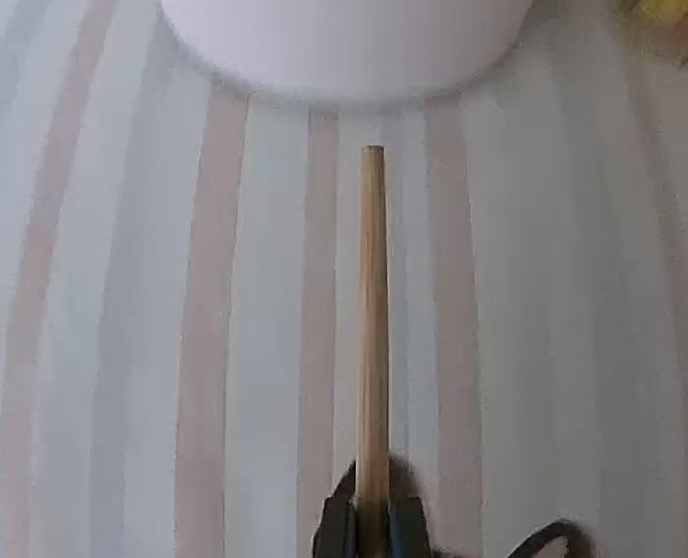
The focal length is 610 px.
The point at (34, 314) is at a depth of 0.202 meters.
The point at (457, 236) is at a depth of 0.226 meters.
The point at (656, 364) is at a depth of 0.221 meters.
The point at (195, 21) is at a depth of 0.210 meters.
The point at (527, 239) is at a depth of 0.229 meters.
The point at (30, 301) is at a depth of 0.203 meters.
